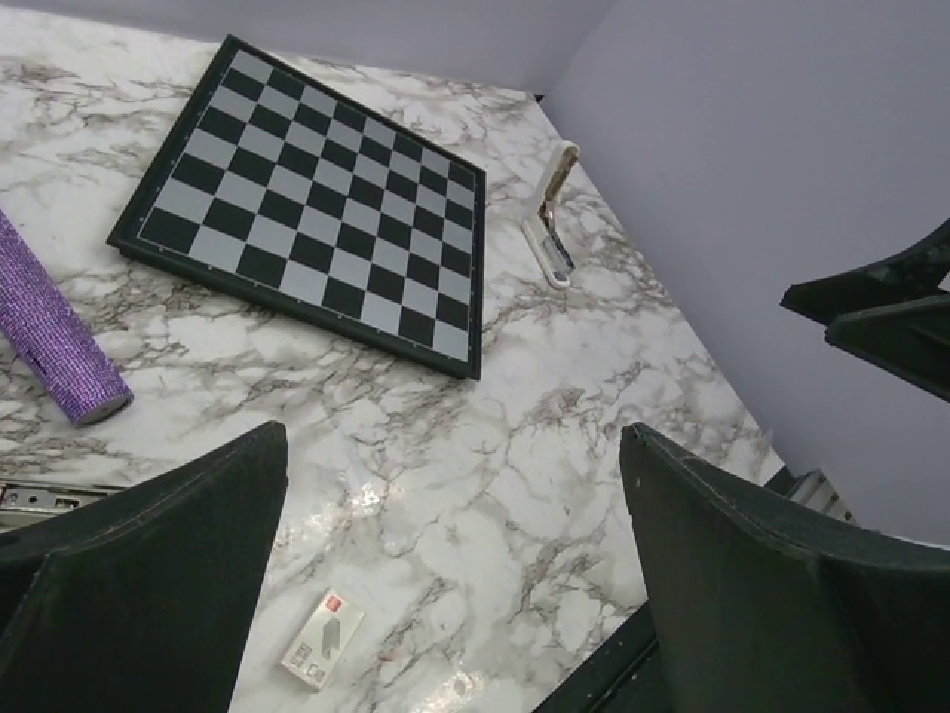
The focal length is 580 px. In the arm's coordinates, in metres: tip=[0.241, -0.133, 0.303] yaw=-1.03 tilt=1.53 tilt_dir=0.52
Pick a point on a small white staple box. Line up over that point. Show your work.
Small white staple box: pixel (315, 652)
Spot straight below the gripper: (222, 646)
Offset right in the image: about 0.052 m
Offset up in the image: about 0.000 m
Image right, in the arm's axes = (cos(yaw), sin(yaw)) = (cos(-1.03), sin(-1.03)) = (0.515, -0.857)
Image up, in the arm's axes = (-sin(yaw), cos(yaw)) = (0.857, 0.515)
Move = offset right * image right + offset up * image up = 0.052 * (0.515, -0.857) + 0.000 * (0.857, 0.515) = (0.027, -0.045) m
Goal = tip + move = (0.241, -0.133) + (0.027, -0.045) = (0.268, -0.178) m
Distance to move = sqrt(0.027^2 + (-0.045)^2) = 0.052 m
Lined up before moving (within 0.02 m)? 0.052 >= 0.02, so no
